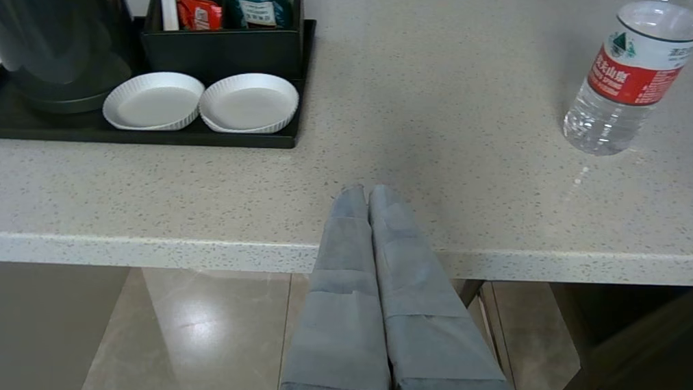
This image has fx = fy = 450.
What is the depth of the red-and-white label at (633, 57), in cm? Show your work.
Real size: about 6.2 cm
Edges: (605, 40), (673, 81)
Size in the image = sqrt((673 - 605)^2 + (81 - 40)^2) = 79 px
Depth = focal length * real size / size in the image = 450 * 6.2 / 79 = 35.3 cm
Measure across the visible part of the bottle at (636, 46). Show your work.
Real size: about 6.1 cm
Edges: (611, 32), (678, 72)
Size in the image = sqrt((678 - 611)^2 + (72 - 32)^2) = 78 px
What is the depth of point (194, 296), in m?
1.31
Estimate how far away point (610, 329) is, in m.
0.58
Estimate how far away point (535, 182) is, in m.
0.40
